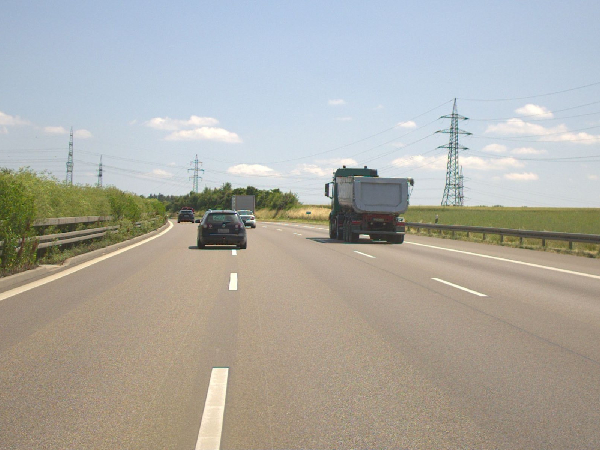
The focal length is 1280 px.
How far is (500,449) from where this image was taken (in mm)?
8347

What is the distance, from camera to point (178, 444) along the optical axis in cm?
849

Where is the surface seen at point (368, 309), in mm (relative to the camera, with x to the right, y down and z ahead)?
(1058, 1293, 19899)

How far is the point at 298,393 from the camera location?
35.7 ft

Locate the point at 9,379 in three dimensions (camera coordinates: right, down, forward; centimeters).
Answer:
(-263, 140, 1163)

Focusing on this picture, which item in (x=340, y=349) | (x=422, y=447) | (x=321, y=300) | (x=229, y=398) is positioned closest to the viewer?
(x=422, y=447)

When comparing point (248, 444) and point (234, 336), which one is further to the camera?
point (234, 336)

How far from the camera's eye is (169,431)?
8997 mm

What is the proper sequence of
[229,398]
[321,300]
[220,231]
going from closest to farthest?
[229,398] → [321,300] → [220,231]

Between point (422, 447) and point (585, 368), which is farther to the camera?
point (585, 368)

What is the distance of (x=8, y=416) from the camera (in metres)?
9.53

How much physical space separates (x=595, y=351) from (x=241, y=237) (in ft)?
104

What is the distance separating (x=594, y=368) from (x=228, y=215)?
111 feet

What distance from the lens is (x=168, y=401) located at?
10349 mm

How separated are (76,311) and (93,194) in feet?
97.8

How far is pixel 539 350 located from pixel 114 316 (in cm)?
665

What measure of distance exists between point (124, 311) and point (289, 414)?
31.8 ft

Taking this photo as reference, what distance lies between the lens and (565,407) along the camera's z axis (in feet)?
33.3

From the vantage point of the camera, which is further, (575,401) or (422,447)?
(575,401)

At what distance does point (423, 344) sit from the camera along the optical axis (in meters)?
14.9

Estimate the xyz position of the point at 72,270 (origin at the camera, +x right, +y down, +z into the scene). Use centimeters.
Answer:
(-553, 109, 3123)

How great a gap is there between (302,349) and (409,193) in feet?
142

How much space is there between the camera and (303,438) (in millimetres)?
8730
